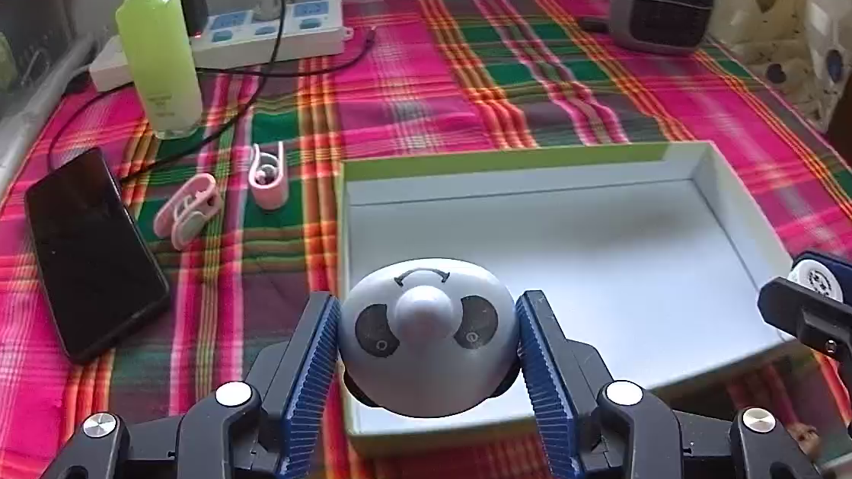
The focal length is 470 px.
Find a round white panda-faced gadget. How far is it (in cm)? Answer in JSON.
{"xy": [427, 337], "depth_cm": 10.1}
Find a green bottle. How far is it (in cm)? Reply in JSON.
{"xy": [154, 39], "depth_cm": 26.6}
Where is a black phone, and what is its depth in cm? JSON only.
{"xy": [90, 246], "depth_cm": 22.9}
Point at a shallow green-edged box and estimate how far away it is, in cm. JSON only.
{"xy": [691, 165], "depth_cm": 28.7}
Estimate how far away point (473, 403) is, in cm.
10.2
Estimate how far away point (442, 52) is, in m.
0.41
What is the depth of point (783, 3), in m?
0.56
